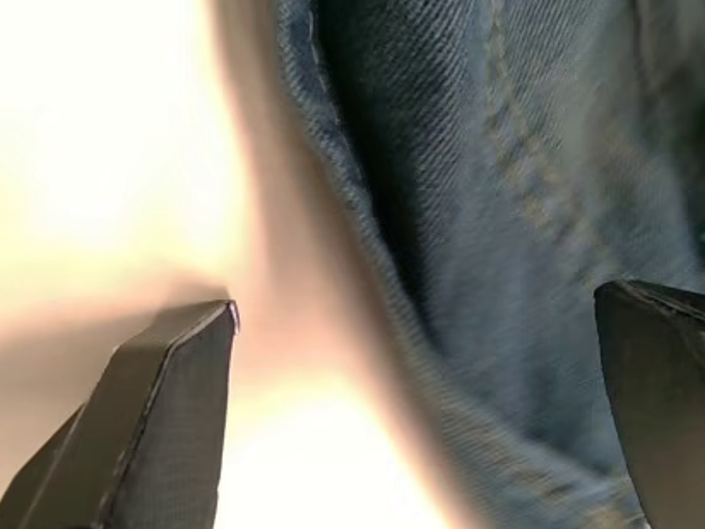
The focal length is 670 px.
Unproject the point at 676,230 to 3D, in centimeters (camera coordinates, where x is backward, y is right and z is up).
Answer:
(-16.6, 8.2, 0.9)

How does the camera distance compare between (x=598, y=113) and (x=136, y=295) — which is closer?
(x=136, y=295)

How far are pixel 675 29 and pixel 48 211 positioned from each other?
0.14 meters

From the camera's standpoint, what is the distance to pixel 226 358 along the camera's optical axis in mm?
102

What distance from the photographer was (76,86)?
0.09m

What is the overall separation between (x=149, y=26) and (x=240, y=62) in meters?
0.01

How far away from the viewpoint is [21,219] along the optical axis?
8.5cm

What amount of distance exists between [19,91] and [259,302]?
4.3cm

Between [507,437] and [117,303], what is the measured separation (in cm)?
7.9

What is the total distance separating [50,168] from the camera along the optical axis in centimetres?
8.7

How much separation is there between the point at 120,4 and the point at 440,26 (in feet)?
0.14

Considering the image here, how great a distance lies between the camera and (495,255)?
0.397ft

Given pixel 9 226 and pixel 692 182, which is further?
pixel 692 182

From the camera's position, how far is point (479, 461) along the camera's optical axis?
0.13 metres

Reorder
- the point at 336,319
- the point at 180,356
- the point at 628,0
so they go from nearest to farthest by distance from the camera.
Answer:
the point at 180,356, the point at 336,319, the point at 628,0

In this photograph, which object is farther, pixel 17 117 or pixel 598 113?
pixel 598 113

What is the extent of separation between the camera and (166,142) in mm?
94

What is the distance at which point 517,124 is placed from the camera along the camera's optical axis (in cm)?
12.7

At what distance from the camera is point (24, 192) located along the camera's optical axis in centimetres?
8.5

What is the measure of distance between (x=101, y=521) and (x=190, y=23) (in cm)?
6.5

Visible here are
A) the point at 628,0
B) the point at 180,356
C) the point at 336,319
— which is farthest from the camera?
the point at 628,0

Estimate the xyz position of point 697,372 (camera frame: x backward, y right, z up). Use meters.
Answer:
(-0.069, 0.036, -0.011)

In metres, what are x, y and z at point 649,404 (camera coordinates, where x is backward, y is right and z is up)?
(-0.082, 0.037, -0.018)
